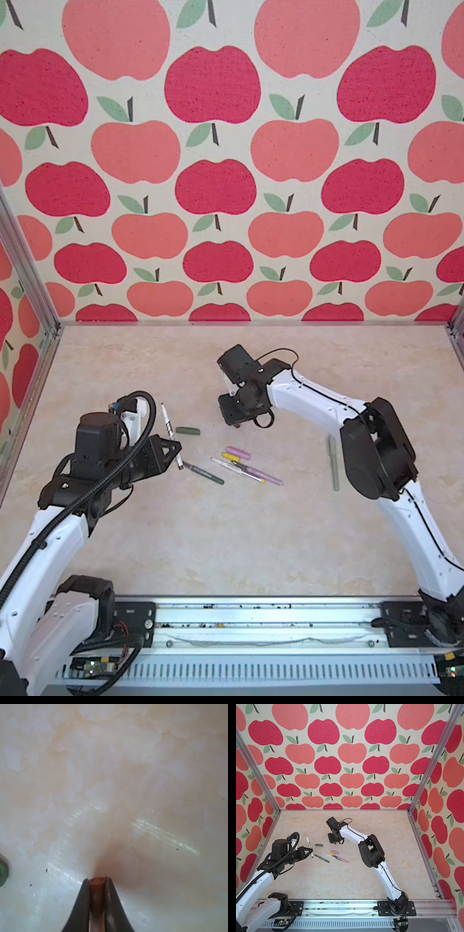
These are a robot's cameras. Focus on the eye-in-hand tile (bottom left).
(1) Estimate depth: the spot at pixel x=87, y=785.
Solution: The spot at pixel x=87, y=785 sits about 9.8 centimeters away.
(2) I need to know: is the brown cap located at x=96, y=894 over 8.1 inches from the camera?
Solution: no
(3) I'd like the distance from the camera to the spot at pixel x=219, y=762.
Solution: Maybe 9.5 centimeters.
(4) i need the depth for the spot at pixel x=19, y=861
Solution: 10.7 centimeters, roughly.
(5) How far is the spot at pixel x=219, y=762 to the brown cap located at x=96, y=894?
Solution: About 11.6 centimeters.
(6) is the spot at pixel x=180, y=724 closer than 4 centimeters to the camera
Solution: no
